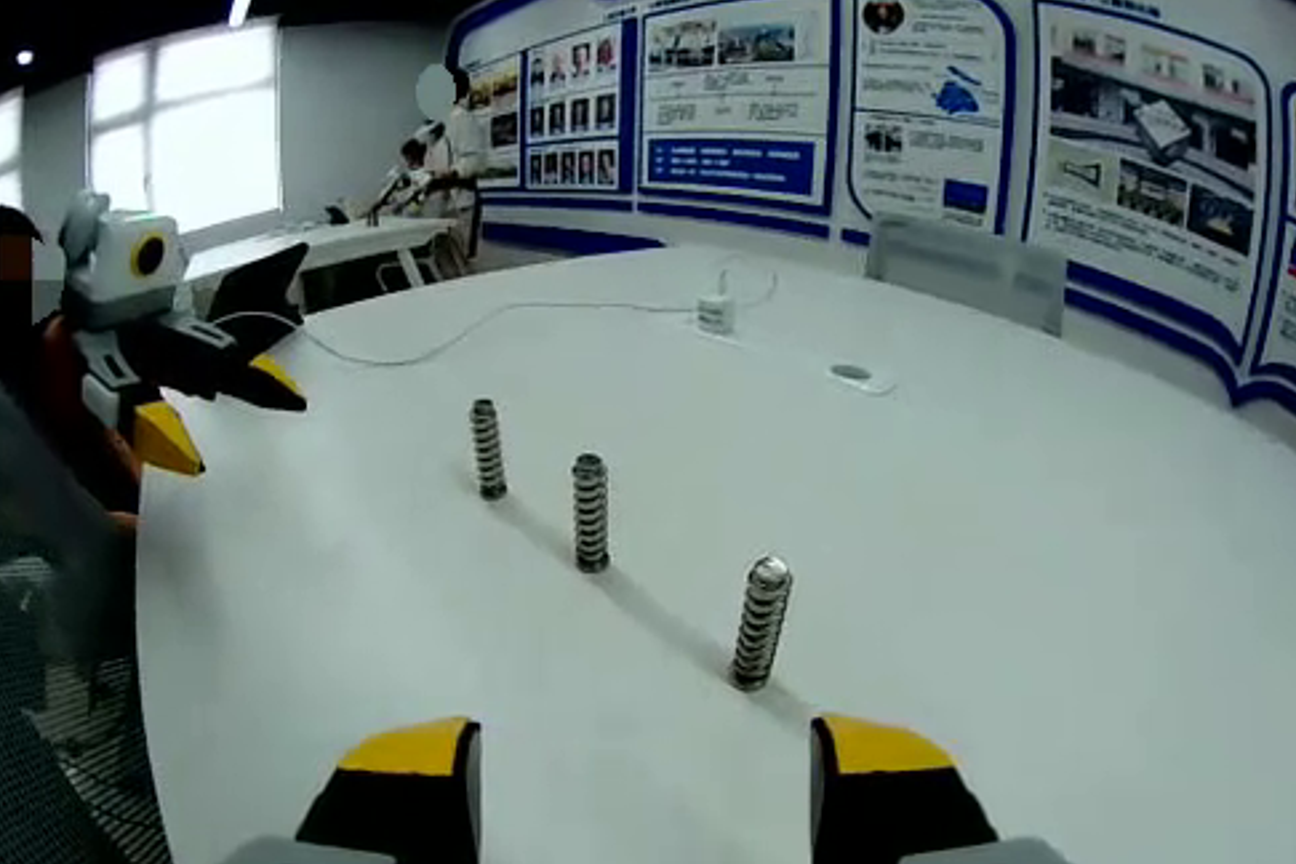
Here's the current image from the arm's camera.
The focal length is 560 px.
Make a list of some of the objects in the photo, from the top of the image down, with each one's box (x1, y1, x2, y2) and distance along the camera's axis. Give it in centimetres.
- information poster board: [523, 24, 629, 192]; 291.1 cm
- information poster board: [467, 53, 520, 189]; 342.0 cm
- gray mesh chair: [864, 216, 1067, 336]; 90.2 cm
- white table: [187, 216, 453, 296]; 178.5 cm
- metal spring: [469, 400, 507, 501]; 29.6 cm
- metal spring: [573, 453, 611, 573]; 24.5 cm
- metal spring: [731, 557, 792, 691]; 18.0 cm

